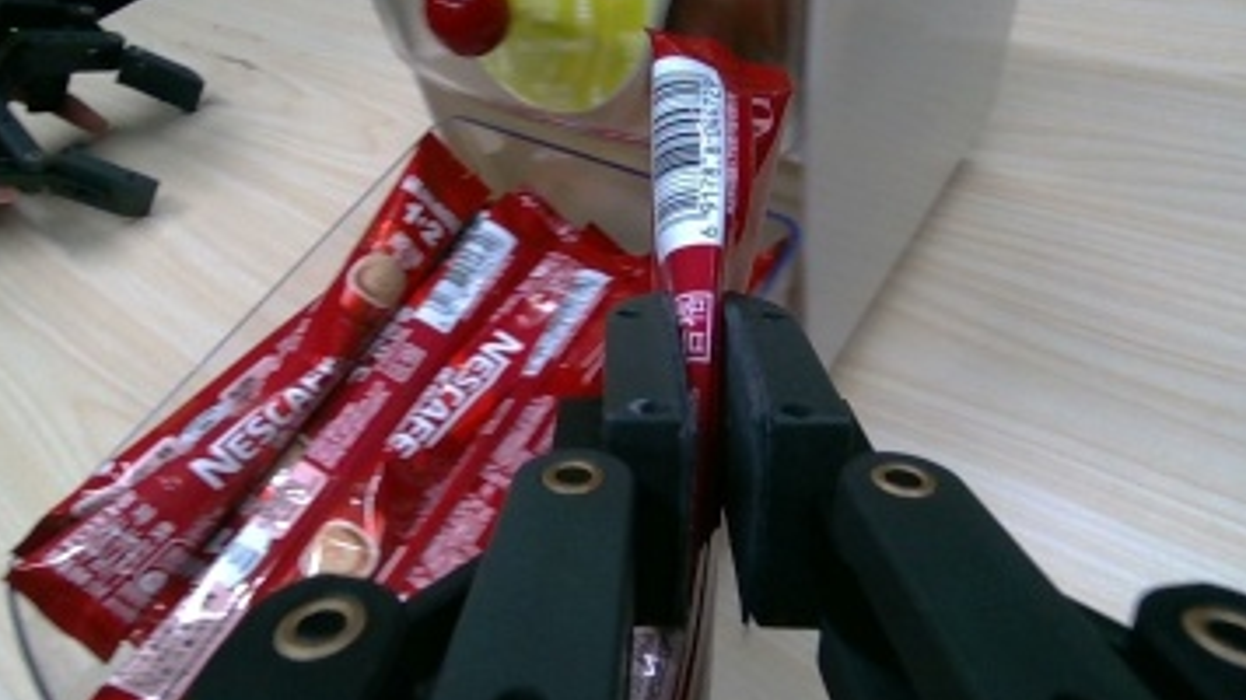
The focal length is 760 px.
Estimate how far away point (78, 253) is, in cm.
35.6
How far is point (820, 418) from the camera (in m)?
0.07
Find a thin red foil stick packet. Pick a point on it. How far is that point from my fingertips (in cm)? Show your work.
Where the fingertips would meet: at (678, 341), depth ≈ 11.2 cm
Thin red foil stick packet: at (96, 575), depth ≈ 15.5 cm
Ahead = object depth - fingertip depth = 15.5 - 11.2 = 4.3 cm
Right of the fingertips ≈ -11.6 cm
Down from the fingertips ≈ 5.1 cm
Total distance = √(ahead² + right² + down²) = √(4.3² + (-11.6)² + 5.1²) = 13.4 cm
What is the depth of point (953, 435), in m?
0.22
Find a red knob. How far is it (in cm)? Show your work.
Position in the image: (467, 8)
Edges: (425, 8), (509, 8)
Size in the image = 509 - 425 = 84 px
Physical size ≈ 1.6 cm
Depth = focal length · physical size / size in the image = 760 · 1.6 / 84 = 14.5 cm
